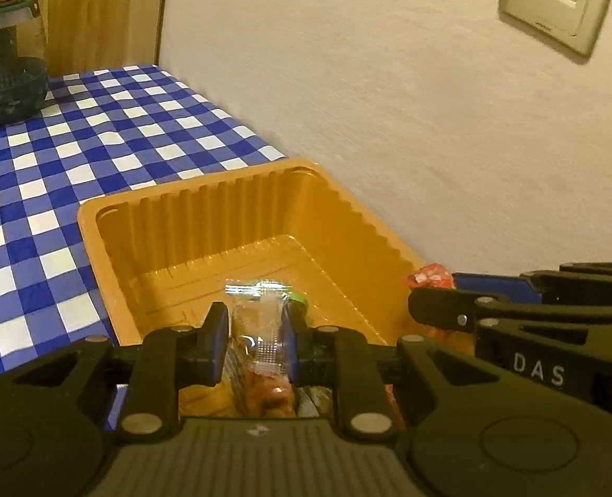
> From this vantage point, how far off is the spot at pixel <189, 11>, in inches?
19.7 in.
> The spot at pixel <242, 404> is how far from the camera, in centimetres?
20.6 cm.
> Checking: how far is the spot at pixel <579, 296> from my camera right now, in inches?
5.9 in.
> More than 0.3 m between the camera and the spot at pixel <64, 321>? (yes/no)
No.
